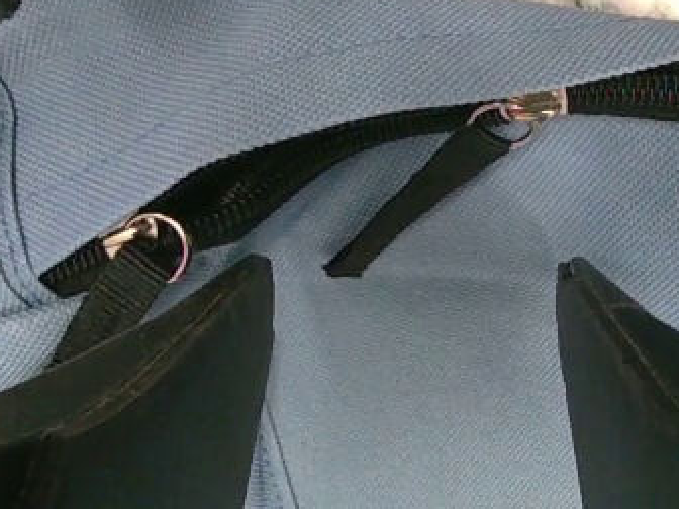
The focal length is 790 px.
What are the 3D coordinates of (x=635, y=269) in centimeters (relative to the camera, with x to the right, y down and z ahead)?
(5.6, 0.3, 14.4)

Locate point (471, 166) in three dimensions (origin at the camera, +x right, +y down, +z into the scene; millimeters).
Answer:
(25, -16, 145)

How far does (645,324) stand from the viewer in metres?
0.106

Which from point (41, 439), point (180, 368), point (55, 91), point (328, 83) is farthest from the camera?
point (55, 91)

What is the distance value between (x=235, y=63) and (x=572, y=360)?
7.5 centimetres

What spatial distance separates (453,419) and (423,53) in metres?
0.084

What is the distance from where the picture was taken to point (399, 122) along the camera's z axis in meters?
0.141

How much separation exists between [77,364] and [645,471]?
67mm

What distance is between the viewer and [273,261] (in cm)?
16.3

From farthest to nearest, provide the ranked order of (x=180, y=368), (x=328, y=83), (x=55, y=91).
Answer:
1. (x=55, y=91)
2. (x=328, y=83)
3. (x=180, y=368)

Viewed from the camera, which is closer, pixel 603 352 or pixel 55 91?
pixel 603 352

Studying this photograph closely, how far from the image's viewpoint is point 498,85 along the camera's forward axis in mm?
118

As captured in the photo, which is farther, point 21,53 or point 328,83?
point 21,53

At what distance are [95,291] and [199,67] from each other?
41mm

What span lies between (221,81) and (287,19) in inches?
0.59

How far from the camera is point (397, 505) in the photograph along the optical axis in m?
0.181

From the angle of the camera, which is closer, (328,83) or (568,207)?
(328,83)

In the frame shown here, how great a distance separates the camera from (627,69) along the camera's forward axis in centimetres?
11.5

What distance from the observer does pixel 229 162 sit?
0.455 ft

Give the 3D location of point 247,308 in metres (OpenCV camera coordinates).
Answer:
(-0.014, 0.008, 0.131)

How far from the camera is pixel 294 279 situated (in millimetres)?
164

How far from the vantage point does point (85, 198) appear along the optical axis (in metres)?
0.138

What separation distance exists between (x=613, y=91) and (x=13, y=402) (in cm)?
9.8
